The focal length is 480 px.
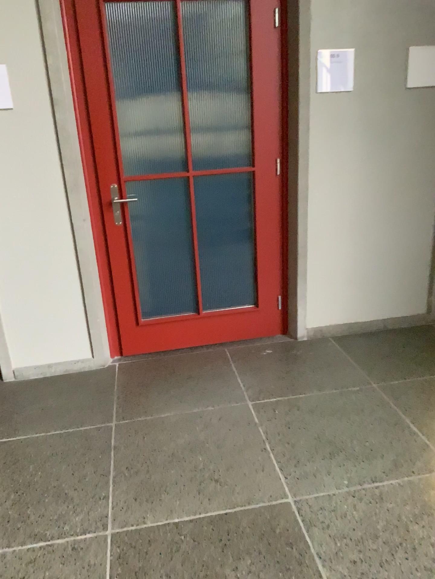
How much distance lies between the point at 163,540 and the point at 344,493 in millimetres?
706

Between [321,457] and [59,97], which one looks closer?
[321,457]

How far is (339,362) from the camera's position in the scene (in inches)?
112

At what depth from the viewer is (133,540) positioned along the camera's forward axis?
171 cm

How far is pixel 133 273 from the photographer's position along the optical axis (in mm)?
2875

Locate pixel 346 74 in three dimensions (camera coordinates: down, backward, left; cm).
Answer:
(-117, -270, -73)

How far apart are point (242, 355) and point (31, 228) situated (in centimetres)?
143

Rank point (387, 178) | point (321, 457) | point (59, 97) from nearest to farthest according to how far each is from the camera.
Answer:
point (321, 457)
point (59, 97)
point (387, 178)

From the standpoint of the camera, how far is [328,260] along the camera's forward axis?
10.00ft

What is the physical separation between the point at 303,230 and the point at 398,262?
2.31 ft

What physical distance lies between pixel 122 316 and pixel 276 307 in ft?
3.23

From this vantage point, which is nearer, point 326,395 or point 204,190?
point 326,395

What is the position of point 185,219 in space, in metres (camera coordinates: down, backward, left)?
(-0.38, -2.85, 0.18)

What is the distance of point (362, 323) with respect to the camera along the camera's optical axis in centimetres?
322

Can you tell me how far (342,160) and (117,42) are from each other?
1.75 meters

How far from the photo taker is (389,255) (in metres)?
3.11

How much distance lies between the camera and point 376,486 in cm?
188

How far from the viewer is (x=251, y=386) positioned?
104 inches

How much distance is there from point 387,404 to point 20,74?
2456mm

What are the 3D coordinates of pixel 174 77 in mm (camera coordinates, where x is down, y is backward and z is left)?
(-1138, -2658, 232)

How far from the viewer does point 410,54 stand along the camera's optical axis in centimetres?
273

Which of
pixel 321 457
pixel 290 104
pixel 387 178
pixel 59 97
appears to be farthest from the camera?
pixel 387 178

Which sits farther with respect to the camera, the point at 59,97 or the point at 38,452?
the point at 59,97
